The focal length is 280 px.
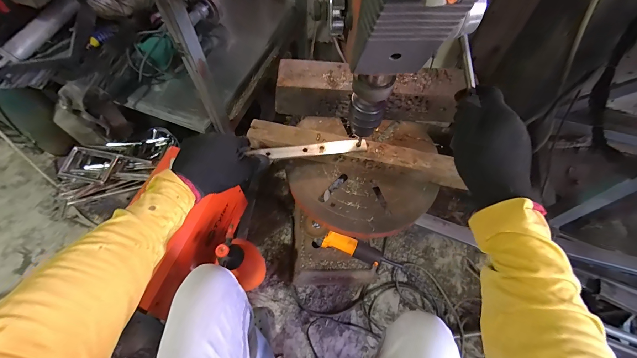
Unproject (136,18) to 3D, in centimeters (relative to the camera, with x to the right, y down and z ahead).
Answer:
(-73.5, -64.8, 112.6)

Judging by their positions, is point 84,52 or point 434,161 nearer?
point 434,161

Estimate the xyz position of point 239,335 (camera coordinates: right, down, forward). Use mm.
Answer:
(-144, 286, 511)

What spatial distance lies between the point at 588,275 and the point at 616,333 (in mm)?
286

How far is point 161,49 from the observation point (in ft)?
3.076

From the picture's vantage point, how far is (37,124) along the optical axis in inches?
46.69

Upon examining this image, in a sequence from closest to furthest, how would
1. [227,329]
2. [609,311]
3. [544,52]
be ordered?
[227,329]
[544,52]
[609,311]

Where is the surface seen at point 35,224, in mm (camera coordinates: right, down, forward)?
(-1188, 191, 1172)

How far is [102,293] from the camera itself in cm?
28.4

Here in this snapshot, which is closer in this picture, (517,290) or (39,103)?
(517,290)

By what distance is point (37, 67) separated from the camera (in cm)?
97.1

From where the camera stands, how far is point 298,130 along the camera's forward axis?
0.548 m

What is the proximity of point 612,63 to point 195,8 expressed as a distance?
137.7 centimetres

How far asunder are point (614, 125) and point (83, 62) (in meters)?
2.398

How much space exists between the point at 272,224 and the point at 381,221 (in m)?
0.701

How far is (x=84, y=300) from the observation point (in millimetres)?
269

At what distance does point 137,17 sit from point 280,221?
3.308ft

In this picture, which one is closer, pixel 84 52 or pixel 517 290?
pixel 517 290

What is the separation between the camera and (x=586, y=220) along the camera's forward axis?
44.64 inches

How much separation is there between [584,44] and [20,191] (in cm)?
218.7

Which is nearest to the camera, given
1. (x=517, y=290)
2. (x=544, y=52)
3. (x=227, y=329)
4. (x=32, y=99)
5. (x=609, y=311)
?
(x=517, y=290)

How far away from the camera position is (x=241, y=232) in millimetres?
1109

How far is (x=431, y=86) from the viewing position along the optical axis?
0.562 m
